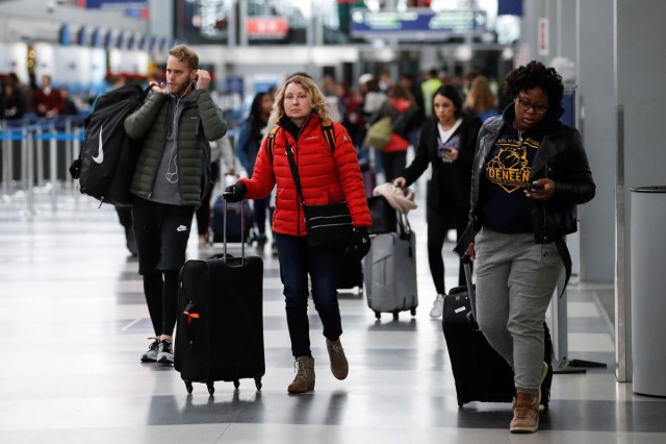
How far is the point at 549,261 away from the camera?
6.18 m

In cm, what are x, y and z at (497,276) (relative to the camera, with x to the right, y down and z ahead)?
(74, 25, 628)

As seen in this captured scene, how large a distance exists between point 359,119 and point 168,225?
15.8 m

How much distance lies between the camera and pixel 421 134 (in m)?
9.84

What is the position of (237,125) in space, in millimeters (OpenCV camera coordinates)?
(-2171, -2195, 31781)

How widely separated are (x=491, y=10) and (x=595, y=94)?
42.9 metres

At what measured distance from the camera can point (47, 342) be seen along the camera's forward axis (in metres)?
9.16

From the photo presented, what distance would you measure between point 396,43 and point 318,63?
4562 millimetres

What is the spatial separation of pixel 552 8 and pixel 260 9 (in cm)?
4109

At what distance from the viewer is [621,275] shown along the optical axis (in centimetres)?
756

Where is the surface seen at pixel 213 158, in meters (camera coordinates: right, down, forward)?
(-1.25, -0.66, 14.62)

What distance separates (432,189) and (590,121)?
288cm

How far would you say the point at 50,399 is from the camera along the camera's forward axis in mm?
7203

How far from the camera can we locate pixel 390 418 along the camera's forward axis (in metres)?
6.66

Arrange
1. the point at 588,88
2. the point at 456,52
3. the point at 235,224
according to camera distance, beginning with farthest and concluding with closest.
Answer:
the point at 456,52 > the point at 235,224 > the point at 588,88

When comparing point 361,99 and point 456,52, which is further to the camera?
point 456,52

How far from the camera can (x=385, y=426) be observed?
647cm

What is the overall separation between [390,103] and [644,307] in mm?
11273

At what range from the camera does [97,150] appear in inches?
319

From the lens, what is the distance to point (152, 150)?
26.3 feet

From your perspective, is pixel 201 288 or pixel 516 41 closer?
pixel 201 288

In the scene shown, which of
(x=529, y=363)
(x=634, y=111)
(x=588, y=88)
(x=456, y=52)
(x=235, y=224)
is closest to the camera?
(x=529, y=363)

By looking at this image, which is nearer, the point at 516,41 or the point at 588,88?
the point at 588,88
